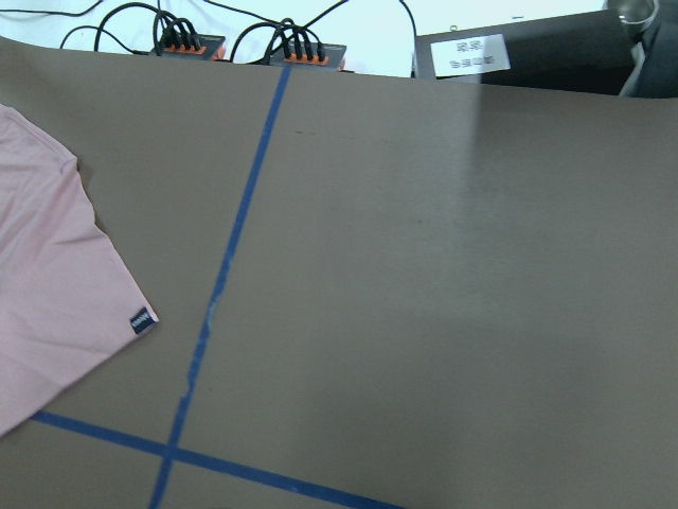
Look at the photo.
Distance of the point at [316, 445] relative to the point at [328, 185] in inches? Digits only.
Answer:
9.5
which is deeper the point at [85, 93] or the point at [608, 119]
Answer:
point at [85, 93]
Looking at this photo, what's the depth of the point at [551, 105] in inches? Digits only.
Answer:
18.9
